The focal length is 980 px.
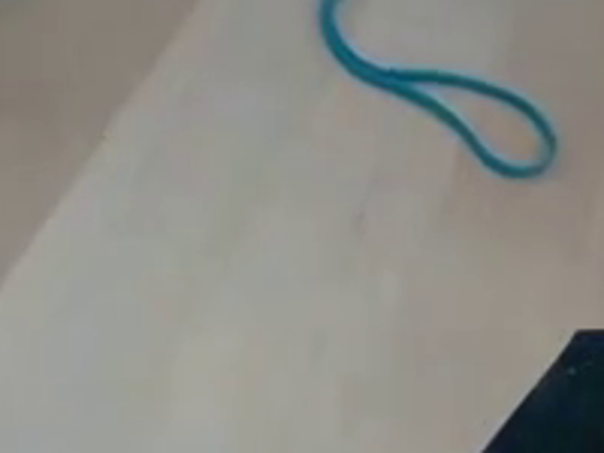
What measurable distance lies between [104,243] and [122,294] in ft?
0.05

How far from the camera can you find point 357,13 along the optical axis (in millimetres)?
327

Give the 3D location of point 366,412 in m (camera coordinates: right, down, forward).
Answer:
(0.018, 0.048, 0.255)

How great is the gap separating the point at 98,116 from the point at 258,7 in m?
0.07

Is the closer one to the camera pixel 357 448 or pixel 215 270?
pixel 357 448

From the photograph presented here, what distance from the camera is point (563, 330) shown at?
10.77 inches

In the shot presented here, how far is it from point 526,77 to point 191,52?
109mm

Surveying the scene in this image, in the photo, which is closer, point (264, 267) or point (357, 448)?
point (357, 448)

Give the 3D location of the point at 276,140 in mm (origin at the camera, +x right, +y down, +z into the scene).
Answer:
(-6, -25, 295)

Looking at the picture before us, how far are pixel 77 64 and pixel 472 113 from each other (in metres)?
0.12

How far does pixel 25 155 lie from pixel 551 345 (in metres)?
0.15

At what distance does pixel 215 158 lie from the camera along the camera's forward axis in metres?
0.29

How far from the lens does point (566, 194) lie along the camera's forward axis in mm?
299

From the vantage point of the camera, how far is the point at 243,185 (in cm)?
28.6

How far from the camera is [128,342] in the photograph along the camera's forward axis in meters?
0.26

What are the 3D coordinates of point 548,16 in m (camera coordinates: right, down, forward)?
(0.088, -0.075, 0.340)

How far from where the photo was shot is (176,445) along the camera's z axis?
24.5 cm

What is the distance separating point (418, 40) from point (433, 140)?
41mm

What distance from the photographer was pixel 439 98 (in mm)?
312

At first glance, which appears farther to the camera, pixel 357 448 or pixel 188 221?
pixel 188 221

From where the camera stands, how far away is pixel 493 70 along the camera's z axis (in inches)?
12.67
